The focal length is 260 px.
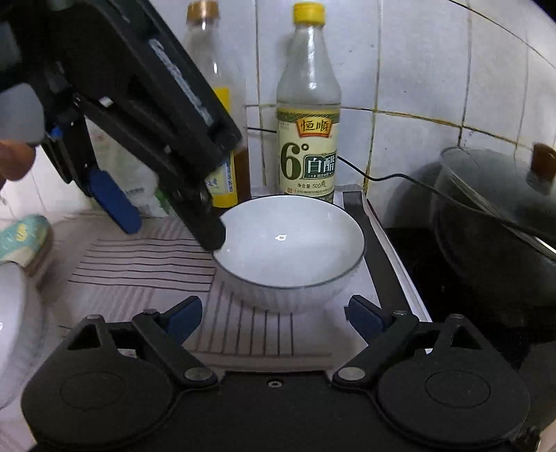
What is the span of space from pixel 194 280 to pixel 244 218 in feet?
0.260

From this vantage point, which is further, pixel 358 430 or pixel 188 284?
pixel 188 284

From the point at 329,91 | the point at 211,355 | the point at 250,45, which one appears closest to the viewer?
the point at 211,355

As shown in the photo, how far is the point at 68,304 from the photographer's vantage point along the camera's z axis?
20.7 centimetres

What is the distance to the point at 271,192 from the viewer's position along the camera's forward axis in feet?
1.090

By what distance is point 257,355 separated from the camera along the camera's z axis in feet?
0.599

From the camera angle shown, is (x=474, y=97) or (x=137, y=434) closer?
(x=137, y=434)

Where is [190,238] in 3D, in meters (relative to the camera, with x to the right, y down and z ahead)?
(-0.094, 0.000, 0.287)

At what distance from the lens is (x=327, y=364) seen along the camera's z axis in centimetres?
17.7

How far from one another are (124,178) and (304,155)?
22.6cm

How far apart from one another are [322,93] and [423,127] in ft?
0.611

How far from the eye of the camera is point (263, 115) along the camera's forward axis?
0.297 metres

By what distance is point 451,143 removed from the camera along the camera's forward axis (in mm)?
304

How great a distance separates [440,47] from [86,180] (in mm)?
424

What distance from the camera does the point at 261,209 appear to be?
0.241 metres

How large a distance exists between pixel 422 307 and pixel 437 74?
31.1cm

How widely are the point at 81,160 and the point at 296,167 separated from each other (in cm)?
19.0

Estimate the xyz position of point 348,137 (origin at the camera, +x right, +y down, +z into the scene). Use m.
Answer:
(0.097, -0.130, 0.309)

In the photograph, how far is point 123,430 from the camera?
34mm

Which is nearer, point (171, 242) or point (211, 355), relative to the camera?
point (211, 355)

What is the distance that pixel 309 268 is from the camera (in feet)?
0.785

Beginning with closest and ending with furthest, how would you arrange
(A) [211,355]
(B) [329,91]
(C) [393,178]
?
(A) [211,355]
(B) [329,91]
(C) [393,178]

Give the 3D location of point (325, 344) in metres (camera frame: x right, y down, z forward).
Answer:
(0.040, 0.084, 0.191)
